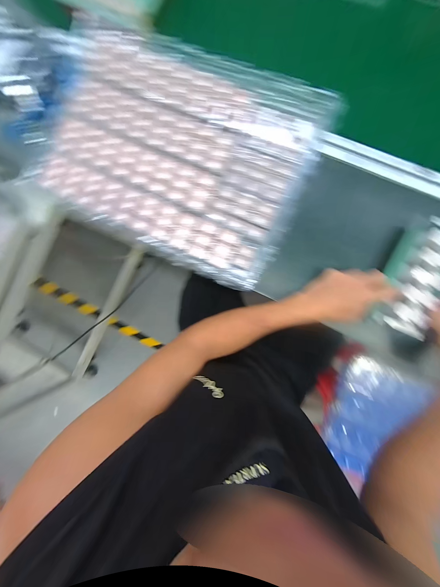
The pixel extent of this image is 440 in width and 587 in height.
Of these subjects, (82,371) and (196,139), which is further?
(82,371)

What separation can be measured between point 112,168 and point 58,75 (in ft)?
0.722

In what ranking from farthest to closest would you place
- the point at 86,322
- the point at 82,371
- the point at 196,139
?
the point at 86,322, the point at 82,371, the point at 196,139

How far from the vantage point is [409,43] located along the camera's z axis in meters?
0.592

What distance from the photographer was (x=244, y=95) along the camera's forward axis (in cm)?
35.0

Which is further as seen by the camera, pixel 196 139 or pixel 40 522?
pixel 196 139

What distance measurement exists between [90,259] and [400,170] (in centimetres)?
146.3

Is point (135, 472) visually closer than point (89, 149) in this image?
Yes

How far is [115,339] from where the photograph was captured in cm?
121.2

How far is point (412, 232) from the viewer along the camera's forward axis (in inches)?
13.16

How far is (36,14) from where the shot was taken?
0.447 meters

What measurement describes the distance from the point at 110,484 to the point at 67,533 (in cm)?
2.9

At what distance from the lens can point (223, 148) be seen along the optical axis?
1.214 feet

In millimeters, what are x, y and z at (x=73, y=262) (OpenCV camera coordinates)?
(-896, -190, 1188)

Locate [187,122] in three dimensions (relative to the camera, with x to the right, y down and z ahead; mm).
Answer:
(-62, -323, 367)

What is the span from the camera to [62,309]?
1.199 metres

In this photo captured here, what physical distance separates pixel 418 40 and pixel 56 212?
46.74 inches

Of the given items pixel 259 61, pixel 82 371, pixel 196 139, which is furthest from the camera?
pixel 82 371

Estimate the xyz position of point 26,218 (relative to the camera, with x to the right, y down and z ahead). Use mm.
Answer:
(-533, -207, 536)

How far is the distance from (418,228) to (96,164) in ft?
1.999

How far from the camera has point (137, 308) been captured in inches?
47.81

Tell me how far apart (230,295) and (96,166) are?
42.2 centimetres

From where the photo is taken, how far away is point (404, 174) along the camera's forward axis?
38.1cm
